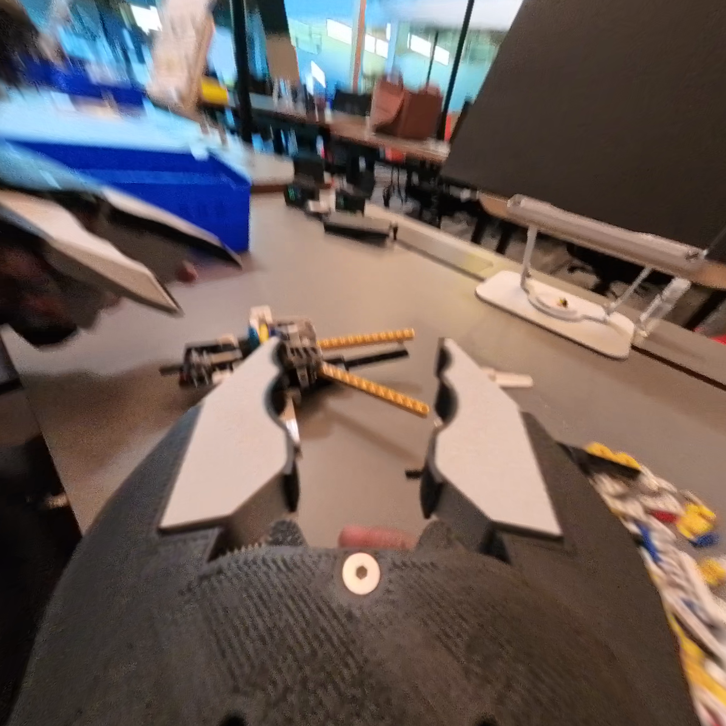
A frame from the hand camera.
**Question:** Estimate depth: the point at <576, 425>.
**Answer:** ~30.1 centimetres.

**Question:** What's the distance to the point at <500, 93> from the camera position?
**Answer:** ~41.3 centimetres.

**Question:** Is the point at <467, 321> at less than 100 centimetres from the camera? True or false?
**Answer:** True.

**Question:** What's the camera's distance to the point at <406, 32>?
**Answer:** ~458.4 centimetres.

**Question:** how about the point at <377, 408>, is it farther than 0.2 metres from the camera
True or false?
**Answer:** True.

